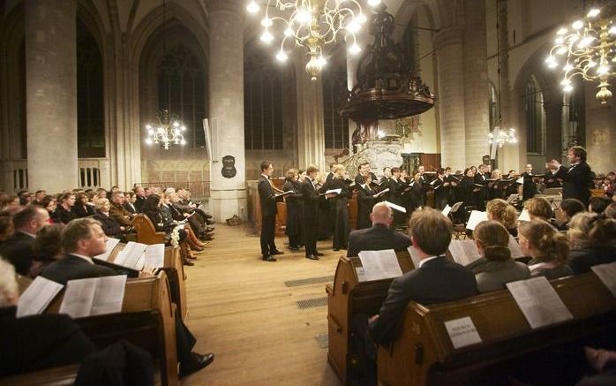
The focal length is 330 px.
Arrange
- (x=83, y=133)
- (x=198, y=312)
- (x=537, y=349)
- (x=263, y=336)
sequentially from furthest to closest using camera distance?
(x=83, y=133) > (x=198, y=312) > (x=263, y=336) > (x=537, y=349)

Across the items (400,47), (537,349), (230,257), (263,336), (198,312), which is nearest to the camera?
(537,349)

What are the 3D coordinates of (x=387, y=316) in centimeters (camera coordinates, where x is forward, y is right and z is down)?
(162, 39, 60)

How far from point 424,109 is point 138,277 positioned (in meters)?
8.71

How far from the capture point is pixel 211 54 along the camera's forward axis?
415 inches

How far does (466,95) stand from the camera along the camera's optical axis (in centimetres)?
1229

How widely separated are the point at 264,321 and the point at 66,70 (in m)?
8.33

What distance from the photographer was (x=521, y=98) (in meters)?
16.8

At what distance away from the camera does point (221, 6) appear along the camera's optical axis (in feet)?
33.8

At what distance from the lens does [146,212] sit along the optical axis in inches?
234

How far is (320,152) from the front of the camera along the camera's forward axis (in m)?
16.4

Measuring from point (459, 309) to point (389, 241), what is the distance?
139cm

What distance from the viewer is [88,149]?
15.4 m

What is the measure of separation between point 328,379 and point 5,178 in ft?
53.9

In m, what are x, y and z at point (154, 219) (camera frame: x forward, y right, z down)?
(5.91, -2.74, 0.47)

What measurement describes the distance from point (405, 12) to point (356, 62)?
225 inches

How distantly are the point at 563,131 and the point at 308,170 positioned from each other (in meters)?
24.0

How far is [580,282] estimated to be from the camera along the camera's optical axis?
1810 millimetres

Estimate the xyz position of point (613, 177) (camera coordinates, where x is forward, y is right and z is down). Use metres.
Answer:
(8.69, 7.98, -0.39)

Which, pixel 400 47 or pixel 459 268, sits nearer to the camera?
pixel 459 268

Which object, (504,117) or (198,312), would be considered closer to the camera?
(198,312)

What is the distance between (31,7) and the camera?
767cm

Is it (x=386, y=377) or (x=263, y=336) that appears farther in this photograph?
(x=263, y=336)
